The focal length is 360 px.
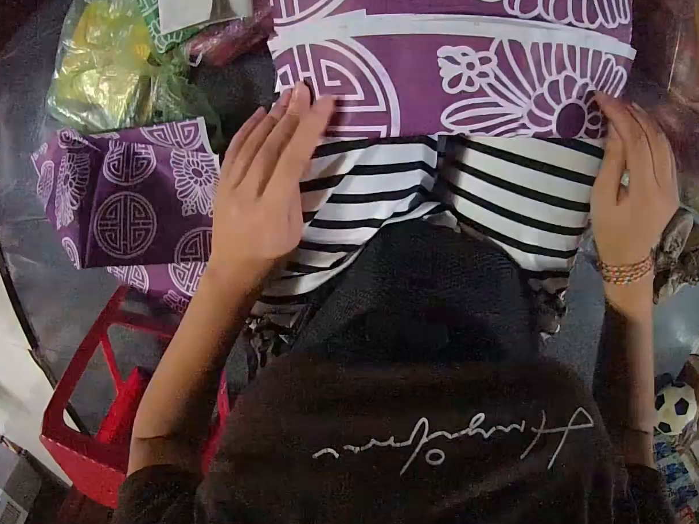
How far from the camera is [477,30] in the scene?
0.162m

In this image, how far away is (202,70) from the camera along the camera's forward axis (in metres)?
0.550

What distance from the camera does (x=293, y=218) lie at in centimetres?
25.4

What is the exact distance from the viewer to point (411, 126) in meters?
0.210

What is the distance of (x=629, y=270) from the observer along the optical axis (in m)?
0.219

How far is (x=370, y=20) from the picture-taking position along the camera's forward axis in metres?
0.177

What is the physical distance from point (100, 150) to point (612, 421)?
90.2 cm

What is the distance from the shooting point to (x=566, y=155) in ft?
0.761

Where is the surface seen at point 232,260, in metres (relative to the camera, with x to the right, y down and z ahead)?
(-0.088, -0.001, 0.256)

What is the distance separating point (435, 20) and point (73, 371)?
0.808 m

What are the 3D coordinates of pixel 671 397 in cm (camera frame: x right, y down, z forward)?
(117.6, 48.0, 80.7)

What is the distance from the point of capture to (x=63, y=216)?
55.3 centimetres

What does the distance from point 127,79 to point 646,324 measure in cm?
83.7

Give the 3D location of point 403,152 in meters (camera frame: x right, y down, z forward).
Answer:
(0.041, -0.085, 0.261)

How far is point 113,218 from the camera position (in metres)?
0.576
